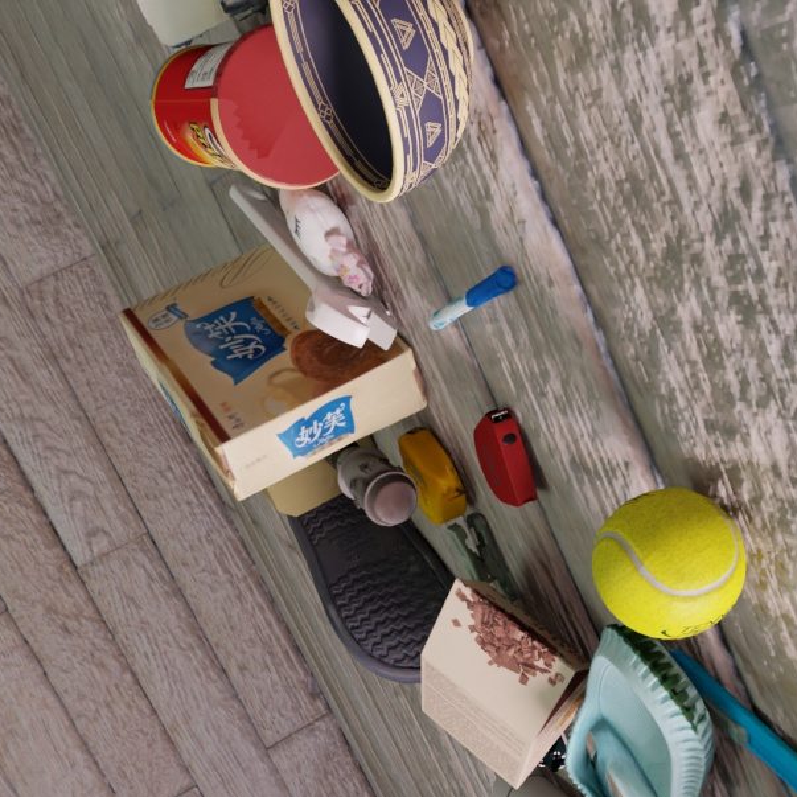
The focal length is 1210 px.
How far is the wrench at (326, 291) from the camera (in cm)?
88.6
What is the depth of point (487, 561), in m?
0.880
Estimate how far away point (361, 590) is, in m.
1.067
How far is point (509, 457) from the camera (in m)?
0.728
